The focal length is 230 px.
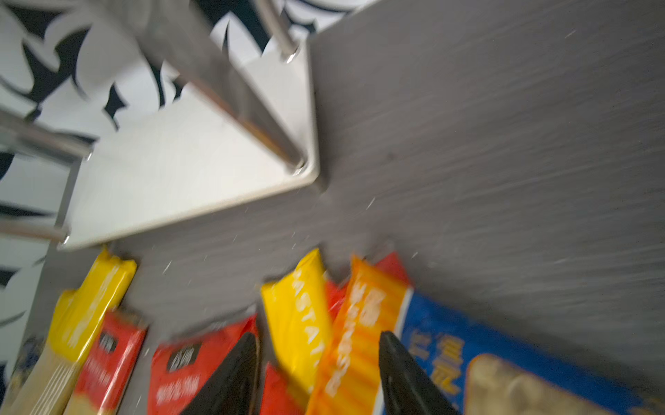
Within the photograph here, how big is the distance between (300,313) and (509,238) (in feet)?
0.700

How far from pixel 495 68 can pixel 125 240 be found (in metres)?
0.653

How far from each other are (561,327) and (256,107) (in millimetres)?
280

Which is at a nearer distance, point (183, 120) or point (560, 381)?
point (560, 381)

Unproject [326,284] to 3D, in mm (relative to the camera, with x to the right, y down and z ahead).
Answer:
(7, 75, 253)

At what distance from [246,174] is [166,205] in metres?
0.140

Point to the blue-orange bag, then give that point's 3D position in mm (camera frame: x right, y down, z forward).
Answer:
(360, 341), at (32, 97, 183)

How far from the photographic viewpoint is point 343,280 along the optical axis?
26.1cm

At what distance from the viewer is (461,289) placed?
215 millimetres

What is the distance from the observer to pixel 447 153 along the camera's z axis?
260mm

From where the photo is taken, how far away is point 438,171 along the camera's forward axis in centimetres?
25.8

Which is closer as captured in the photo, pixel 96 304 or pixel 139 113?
pixel 96 304

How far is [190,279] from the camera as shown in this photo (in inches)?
14.15

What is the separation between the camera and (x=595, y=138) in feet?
0.688

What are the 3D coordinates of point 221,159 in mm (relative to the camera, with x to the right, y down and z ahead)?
(-132, -62, 313)

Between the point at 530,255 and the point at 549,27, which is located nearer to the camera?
the point at 530,255

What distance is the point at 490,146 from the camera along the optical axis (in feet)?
0.801

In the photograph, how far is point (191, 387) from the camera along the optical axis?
25.4 cm
